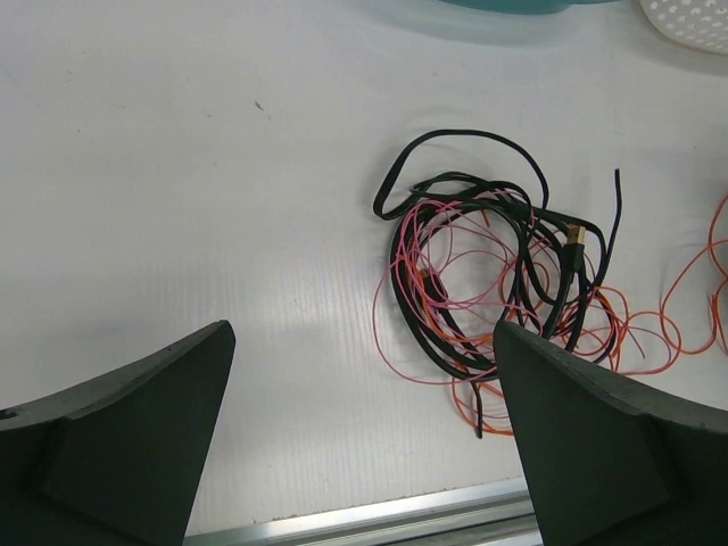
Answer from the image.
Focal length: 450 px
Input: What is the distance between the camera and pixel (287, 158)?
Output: 11.9 in
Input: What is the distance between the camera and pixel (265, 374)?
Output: 11.3 in
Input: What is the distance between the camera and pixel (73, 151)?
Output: 10.6 in
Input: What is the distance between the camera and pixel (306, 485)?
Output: 11.4 in
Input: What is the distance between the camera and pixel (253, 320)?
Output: 11.4 in
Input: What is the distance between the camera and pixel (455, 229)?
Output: 13.0 in
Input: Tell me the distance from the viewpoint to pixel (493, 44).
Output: 13.9 in
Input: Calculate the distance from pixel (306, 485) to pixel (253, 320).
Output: 4.4 in
